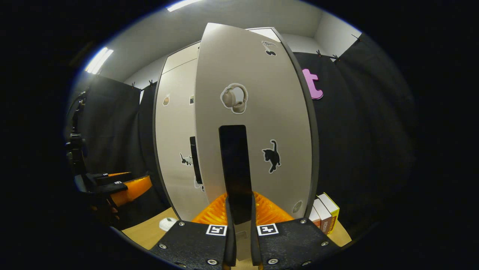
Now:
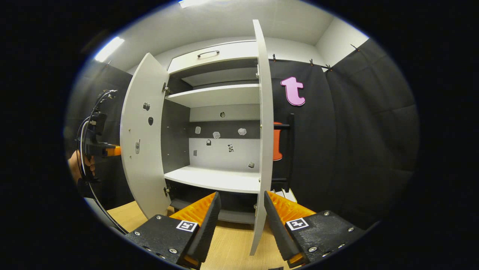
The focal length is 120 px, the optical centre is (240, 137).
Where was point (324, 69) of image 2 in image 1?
[332, 60]
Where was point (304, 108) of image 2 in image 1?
[323, 102]
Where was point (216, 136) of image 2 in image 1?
hidden
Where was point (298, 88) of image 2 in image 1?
[314, 80]
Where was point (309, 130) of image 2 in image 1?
[332, 125]
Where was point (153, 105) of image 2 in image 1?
moved
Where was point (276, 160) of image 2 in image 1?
hidden
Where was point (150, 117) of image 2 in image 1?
moved
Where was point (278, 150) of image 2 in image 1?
hidden
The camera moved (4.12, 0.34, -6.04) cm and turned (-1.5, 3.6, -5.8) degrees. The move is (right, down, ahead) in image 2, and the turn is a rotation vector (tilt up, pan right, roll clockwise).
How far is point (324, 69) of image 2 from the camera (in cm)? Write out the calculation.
Match in image 1: (332, 60)
Lens distortion: too large to triangulate
Depth ≈ 39.0 cm
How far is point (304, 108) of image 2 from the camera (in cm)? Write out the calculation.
Match in image 1: (323, 102)
Lens distortion: too large to triangulate
Depth ≈ 41.1 cm
